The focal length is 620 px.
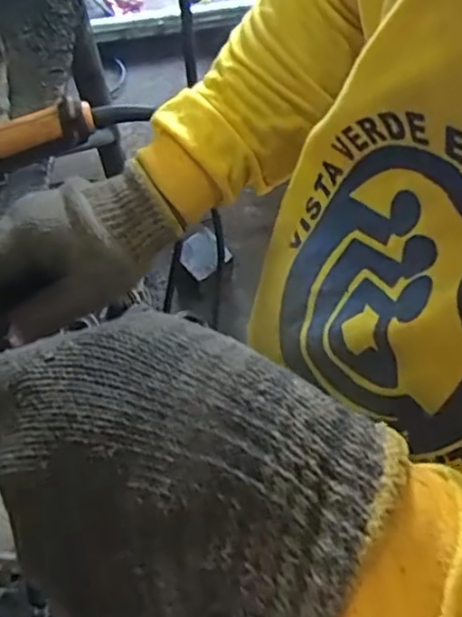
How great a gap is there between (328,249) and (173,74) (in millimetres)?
1494

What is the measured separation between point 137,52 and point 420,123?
1.540 m

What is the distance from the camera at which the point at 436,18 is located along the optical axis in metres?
0.212

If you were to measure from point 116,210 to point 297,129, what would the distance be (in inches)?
5.10

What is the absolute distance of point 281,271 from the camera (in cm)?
35.3

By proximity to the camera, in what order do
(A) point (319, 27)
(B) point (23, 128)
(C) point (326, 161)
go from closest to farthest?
(C) point (326, 161) → (A) point (319, 27) → (B) point (23, 128)

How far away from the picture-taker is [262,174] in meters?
0.417

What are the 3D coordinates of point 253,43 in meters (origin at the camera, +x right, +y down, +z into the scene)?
(0.014, -0.167, 0.377)

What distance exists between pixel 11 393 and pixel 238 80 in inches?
10.37

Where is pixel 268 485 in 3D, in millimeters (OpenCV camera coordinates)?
(10, 48, 179)

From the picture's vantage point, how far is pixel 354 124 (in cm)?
27.6

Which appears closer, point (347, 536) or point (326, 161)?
point (347, 536)

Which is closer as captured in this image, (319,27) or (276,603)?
(276,603)

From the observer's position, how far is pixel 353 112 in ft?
0.872

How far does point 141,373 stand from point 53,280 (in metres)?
0.208

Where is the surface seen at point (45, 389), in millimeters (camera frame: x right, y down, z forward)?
(-57, 24, 192)

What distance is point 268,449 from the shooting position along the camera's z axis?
7.16 inches

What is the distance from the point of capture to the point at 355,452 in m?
0.188

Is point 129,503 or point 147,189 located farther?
point 147,189

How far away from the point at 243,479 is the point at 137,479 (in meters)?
0.030

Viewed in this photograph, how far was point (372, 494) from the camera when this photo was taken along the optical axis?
0.180 m

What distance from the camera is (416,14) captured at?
0.217 meters

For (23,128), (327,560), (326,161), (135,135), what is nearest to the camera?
(327,560)
